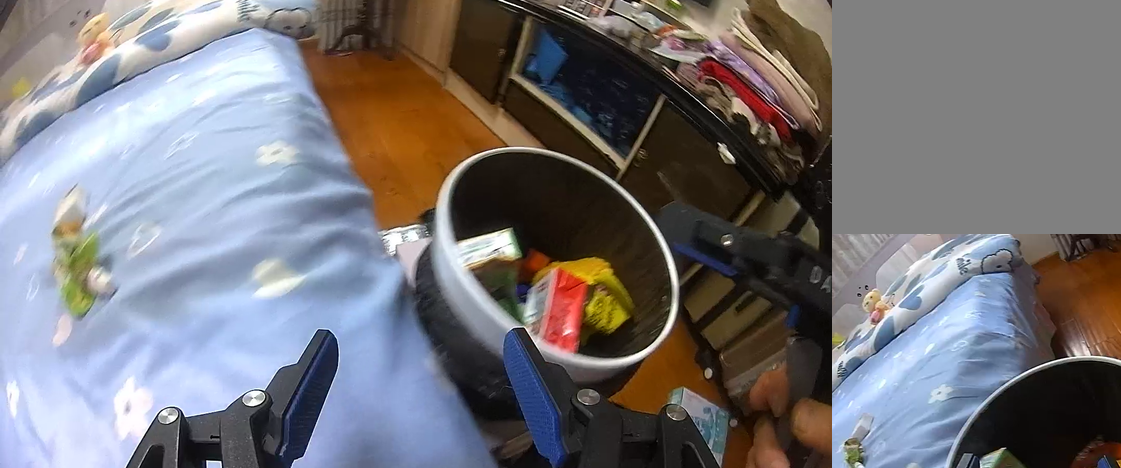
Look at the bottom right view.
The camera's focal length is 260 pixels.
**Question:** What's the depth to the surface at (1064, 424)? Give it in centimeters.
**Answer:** About 23.8 centimeters

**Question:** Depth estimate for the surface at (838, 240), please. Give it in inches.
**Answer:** About 69.9 inches

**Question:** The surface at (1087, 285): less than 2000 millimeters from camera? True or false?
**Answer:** True

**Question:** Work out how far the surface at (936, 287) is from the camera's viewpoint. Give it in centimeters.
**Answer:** About 92.6 centimeters

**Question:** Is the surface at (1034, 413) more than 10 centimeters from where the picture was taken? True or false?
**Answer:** True

